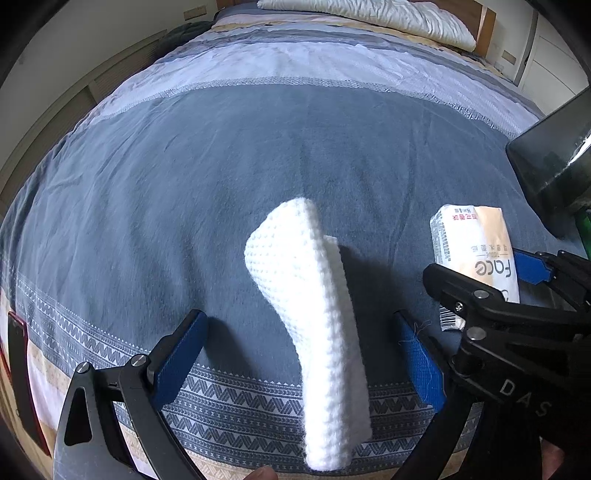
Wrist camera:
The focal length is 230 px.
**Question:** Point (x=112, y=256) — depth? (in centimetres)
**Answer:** It's roughly 12.4 centimetres from the lens.

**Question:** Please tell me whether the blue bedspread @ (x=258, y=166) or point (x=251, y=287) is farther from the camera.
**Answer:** The blue bedspread @ (x=258, y=166) sits farther back.

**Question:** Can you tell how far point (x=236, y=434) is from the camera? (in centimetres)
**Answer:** 8.2 centimetres from the camera.

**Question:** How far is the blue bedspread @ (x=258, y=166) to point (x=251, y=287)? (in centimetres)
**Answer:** The distance is about 8.7 centimetres.

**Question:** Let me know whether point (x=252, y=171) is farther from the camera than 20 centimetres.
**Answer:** nope

